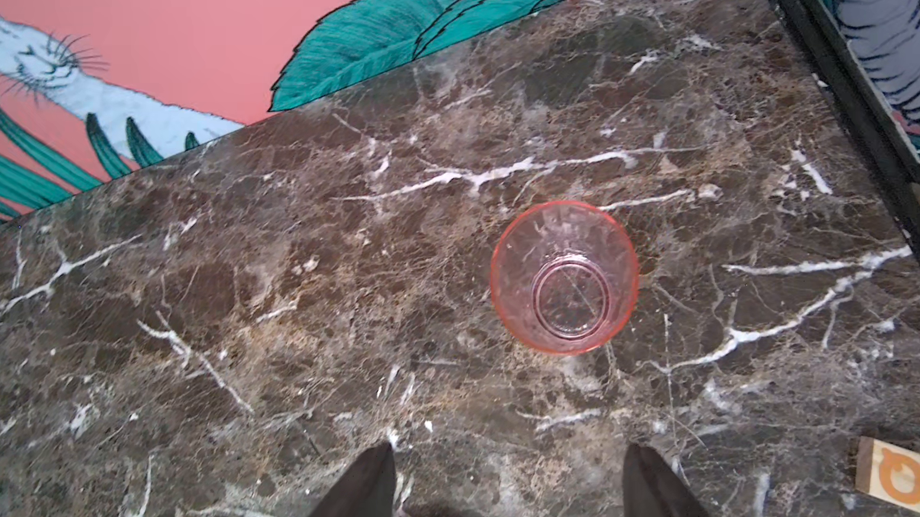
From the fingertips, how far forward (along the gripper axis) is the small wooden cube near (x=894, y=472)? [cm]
8.8
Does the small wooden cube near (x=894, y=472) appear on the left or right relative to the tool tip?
right
